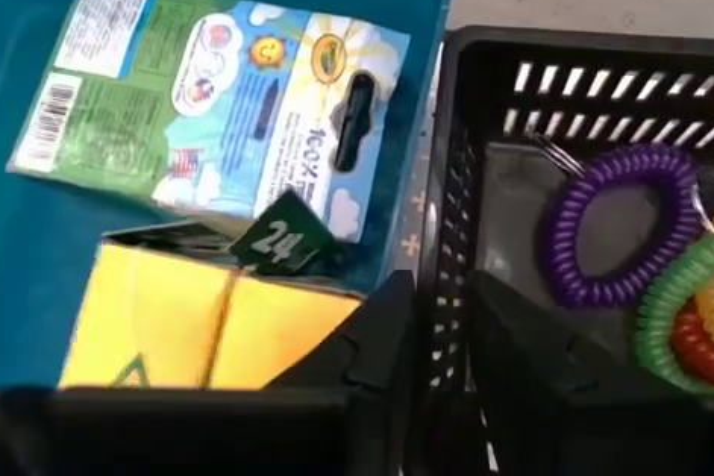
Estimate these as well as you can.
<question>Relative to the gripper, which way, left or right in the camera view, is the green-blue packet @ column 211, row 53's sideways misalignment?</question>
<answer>left</answer>
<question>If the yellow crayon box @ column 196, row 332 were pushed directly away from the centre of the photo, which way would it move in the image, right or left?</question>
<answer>left</answer>
